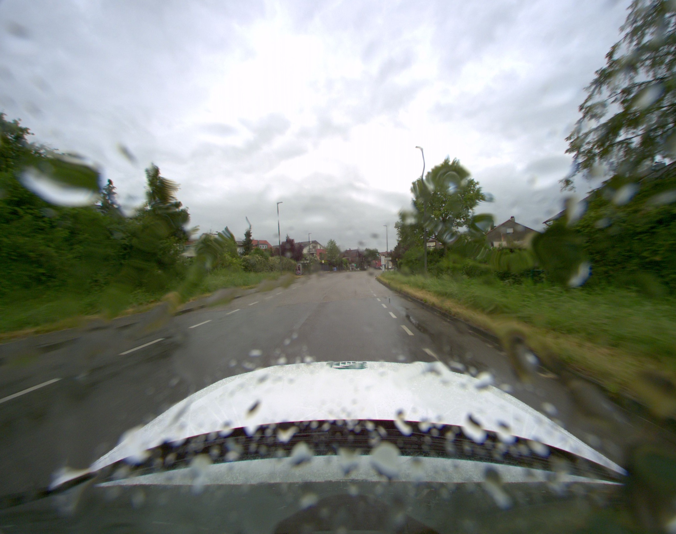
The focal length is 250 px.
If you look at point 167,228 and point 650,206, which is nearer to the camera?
point 650,206

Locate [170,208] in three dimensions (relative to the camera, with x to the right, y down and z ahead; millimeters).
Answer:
(-10770, -3556, 15868)

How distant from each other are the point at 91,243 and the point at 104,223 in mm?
2607

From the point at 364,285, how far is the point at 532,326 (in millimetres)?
15593

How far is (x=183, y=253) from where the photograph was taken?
12.6 m

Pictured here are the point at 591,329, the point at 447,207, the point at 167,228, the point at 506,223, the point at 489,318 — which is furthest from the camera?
the point at 506,223

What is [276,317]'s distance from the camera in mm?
7997

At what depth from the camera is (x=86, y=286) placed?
29.0ft

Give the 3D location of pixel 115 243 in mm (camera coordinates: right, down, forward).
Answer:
(-9508, -917, 10593)

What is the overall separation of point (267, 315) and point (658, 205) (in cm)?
1088

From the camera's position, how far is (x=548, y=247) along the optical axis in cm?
987

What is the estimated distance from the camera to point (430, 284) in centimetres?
1244

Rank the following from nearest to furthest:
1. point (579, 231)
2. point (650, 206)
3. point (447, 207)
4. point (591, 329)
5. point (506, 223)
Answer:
point (591, 329) → point (650, 206) → point (579, 231) → point (447, 207) → point (506, 223)

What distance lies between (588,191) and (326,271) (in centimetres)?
6152

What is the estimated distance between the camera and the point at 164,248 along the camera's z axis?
40.2ft

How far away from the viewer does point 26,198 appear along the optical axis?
361 inches

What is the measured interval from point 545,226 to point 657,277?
3.94 metres

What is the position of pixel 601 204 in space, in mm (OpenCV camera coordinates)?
(8609, -2011, 8409)

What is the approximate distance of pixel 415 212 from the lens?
24.1m

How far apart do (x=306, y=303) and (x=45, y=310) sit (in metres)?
7.54

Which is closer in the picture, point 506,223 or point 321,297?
point 321,297

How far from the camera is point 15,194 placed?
9.12 meters
